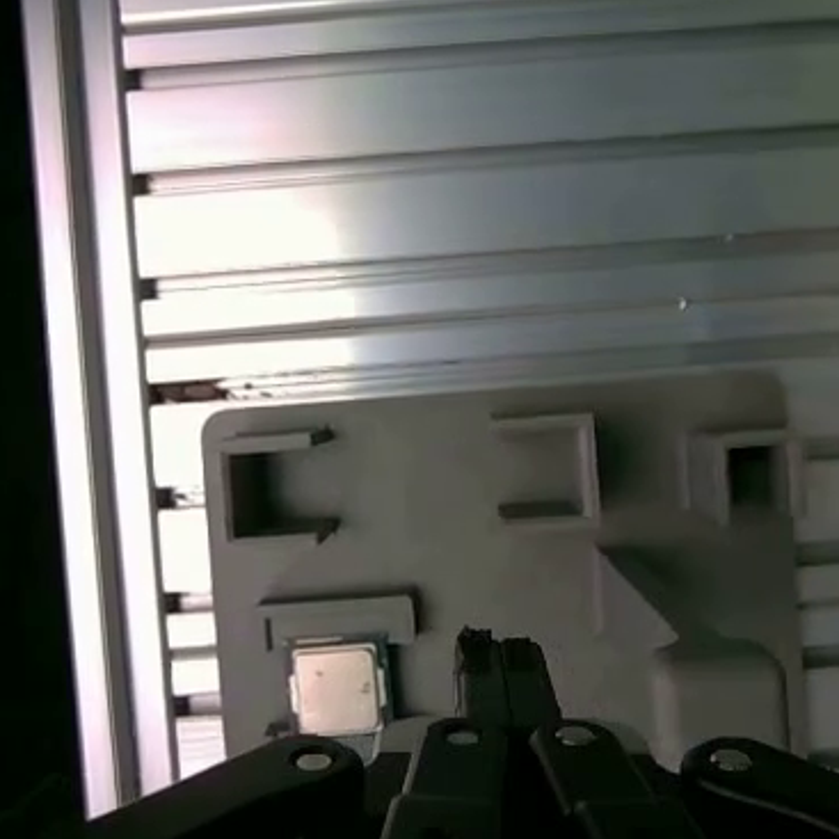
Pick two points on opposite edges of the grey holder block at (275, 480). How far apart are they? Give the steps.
True span ≈ 3.8 cm
Endpoints: (272, 434), (281, 548)
Span in the image = sqrt((281 - 272)^2 + (548 - 434)^2) = 114 px
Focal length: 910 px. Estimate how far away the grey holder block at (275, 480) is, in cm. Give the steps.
Distance = focal length * true span / span in the image = 910 * 3.8 / 114 = 30.3 cm
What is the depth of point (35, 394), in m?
1.169
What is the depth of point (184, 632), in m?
0.344
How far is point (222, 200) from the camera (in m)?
0.342
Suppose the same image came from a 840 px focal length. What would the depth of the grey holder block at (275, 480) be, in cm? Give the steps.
Distance = focal length * true span / span in the image = 840 * 3.8 / 114 = 28.0 cm
